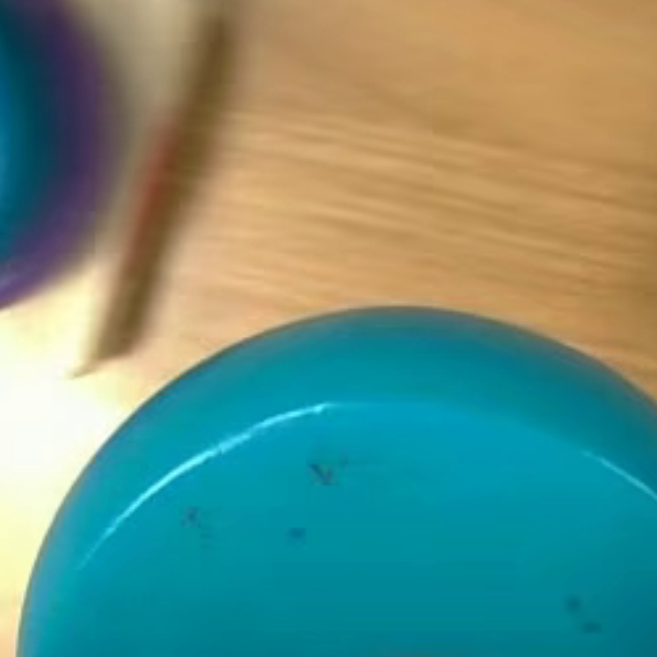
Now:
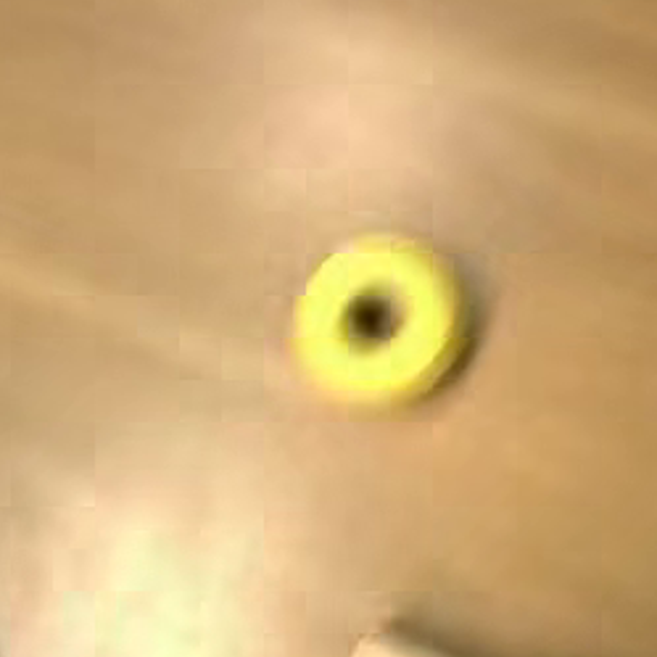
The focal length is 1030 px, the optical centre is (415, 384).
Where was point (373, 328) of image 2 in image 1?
out of view
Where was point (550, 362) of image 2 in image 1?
out of view
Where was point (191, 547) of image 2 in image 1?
out of view
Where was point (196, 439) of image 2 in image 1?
out of view
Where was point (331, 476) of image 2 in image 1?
out of view
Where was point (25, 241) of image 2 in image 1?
out of view
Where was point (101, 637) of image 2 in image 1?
out of view
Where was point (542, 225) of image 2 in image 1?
out of view
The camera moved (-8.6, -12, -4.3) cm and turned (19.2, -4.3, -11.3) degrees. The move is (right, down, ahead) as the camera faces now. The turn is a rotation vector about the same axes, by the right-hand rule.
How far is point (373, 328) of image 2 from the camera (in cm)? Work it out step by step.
In image 1: out of view, so can't triangulate
Depth by eye ≈ 30.2 cm
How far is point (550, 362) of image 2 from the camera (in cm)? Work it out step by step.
In image 1: out of view, so can't triangulate
Depth by eye ≈ 30.3 cm
